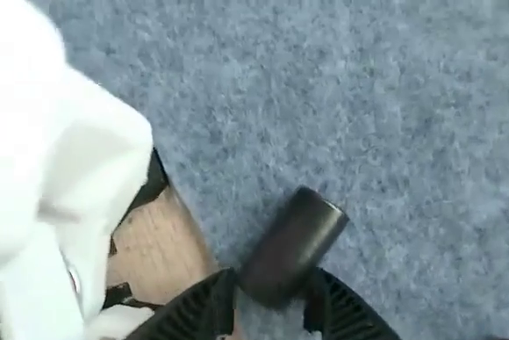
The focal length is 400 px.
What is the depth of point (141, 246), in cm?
14.1
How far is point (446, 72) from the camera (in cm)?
13.1
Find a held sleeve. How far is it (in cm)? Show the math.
Position in the image: (291, 244)
Endpoints: (255, 300), (325, 199)
Size in the image = sqrt((325 - 255)**2 + (300 - 199)**2) = 123 px
True size ~ 3.8 cm
Depth = focal length * true size / size in the image = 400 * 3.8 / 123 = 12.4 cm
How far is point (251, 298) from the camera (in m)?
0.128
